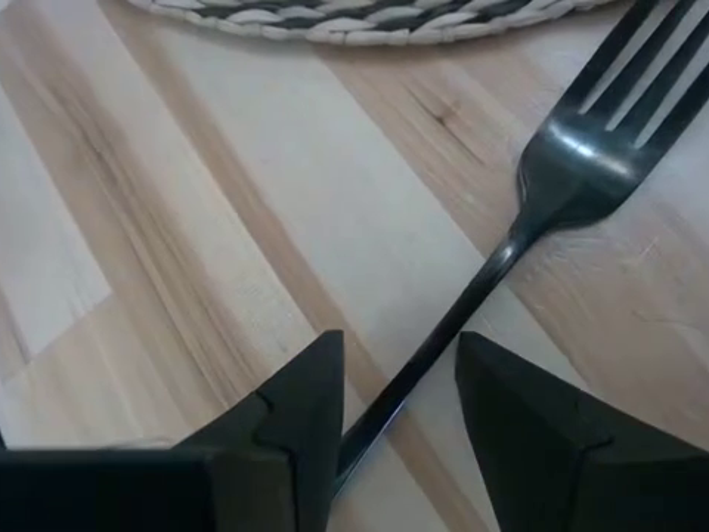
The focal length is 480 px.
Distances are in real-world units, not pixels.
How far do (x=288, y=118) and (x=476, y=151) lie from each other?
4.9cm

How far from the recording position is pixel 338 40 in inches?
4.75

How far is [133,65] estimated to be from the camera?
0.462 ft

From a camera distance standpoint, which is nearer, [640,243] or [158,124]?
[640,243]

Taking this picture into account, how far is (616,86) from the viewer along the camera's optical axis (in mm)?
101

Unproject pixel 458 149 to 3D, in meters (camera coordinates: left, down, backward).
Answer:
(-0.025, -0.028, -0.113)

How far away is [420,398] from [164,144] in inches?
3.84

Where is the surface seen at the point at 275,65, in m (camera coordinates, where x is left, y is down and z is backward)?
(0.021, -0.054, -0.129)

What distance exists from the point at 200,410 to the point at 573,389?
8.9 centimetres

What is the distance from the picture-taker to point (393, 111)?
0.12m

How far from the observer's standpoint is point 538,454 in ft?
0.22

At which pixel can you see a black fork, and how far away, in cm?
(578, 148), 10.1 cm

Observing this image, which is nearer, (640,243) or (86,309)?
(640,243)

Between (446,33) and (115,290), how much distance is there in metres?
0.11

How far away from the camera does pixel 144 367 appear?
0.13 m

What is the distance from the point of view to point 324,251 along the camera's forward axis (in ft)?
0.39

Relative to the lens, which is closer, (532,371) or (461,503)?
(532,371)

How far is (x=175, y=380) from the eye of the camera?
0.12 m
